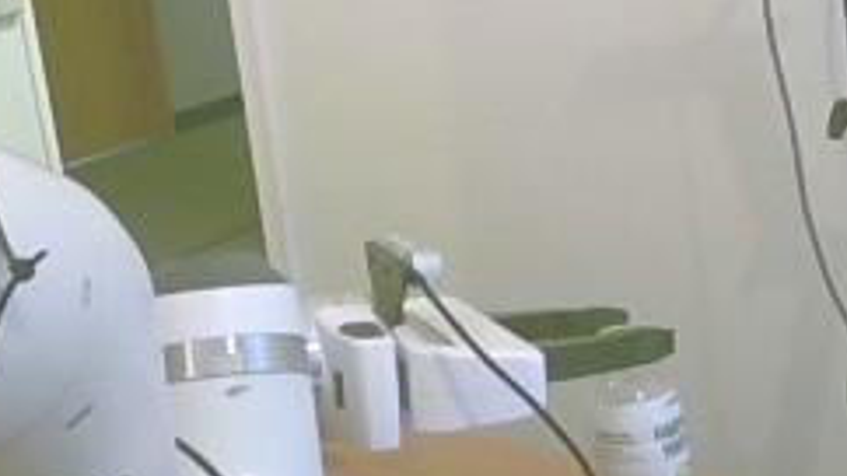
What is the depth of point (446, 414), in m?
0.744
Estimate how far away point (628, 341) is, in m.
0.816
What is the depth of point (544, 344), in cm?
80.2
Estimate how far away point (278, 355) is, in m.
0.688
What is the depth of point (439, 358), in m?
0.741
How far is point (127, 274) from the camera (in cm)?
72.8
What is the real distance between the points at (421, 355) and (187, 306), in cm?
13.4
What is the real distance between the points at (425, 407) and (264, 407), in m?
0.116
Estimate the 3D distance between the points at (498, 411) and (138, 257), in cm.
20.9
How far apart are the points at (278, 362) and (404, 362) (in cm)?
9.4
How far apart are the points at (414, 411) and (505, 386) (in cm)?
5.1
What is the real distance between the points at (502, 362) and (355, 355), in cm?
8.0
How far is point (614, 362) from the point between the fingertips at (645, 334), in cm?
5.7
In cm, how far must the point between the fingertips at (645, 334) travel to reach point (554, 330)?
5.7
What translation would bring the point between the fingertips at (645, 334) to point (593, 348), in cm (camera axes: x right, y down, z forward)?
-4.2, 0.4, -5.3
